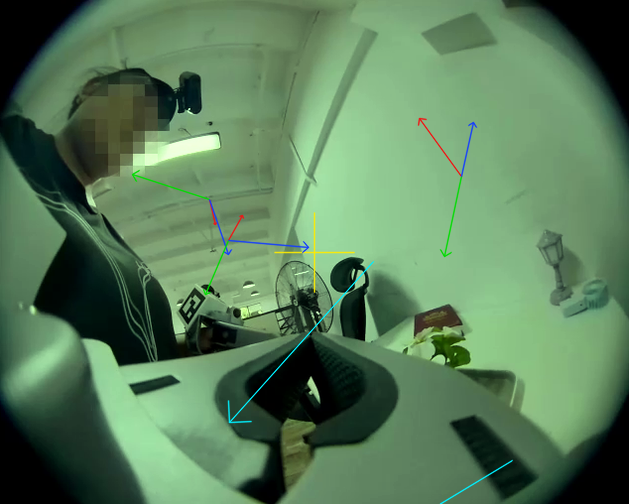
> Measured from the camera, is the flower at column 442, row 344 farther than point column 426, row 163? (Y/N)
N
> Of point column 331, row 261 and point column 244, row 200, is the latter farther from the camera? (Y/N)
Y
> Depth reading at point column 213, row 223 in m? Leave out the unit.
3.37
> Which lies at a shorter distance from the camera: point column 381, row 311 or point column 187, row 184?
point column 381, row 311
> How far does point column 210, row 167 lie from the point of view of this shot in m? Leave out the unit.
2.05
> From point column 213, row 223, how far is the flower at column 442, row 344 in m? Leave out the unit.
4.32
